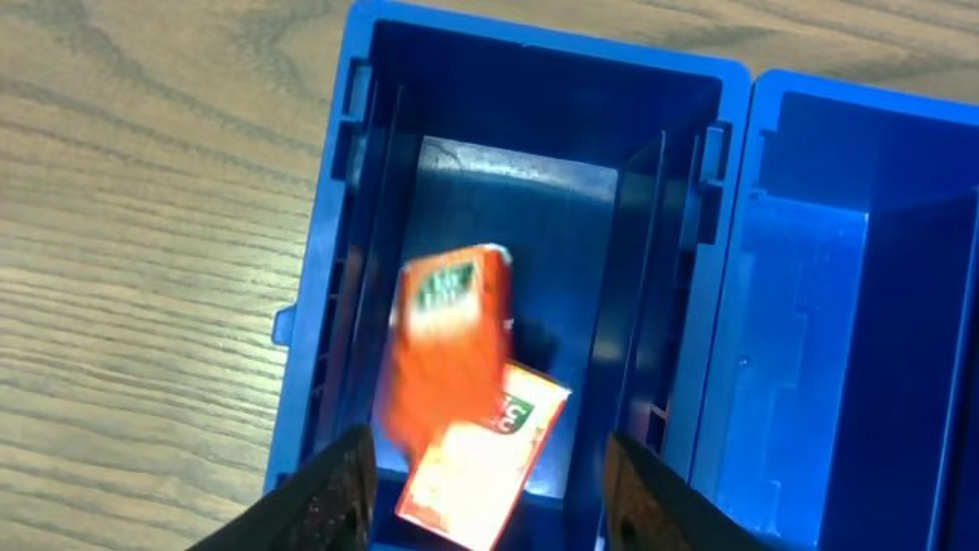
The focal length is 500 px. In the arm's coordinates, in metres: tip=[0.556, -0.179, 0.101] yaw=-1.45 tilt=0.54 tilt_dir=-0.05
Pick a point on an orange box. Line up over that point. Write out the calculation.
Orange box: at (467, 479)
Going straight down, the gripper lands at: (473, 401)
Offset right in the picture ≈ -0.001 m
Offset up in the picture ≈ -0.028 m
Picture right, in the arm's axes = (cos(yaw), sin(yaw)) = (cos(-1.45), sin(-1.45)) = (0.121, -0.993)
Picture up, in the arm's axes = (-sin(yaw), cos(yaw)) = (0.993, 0.121)
Move = offset right * picture right + offset up * picture up = -0.001 * (0.121, -0.993) + (-0.028) * (0.993, 0.121) = (-0.028, -0.002) m
Target = tip + move = (0.556, -0.179) + (-0.028, -0.002) = (0.528, -0.181) m
Length of the move = sqrt((-0.028)^2 + (-0.002)^2) = 0.028 m
Already lined up (within 0.02 m)? 0.028 >= 0.02, so no
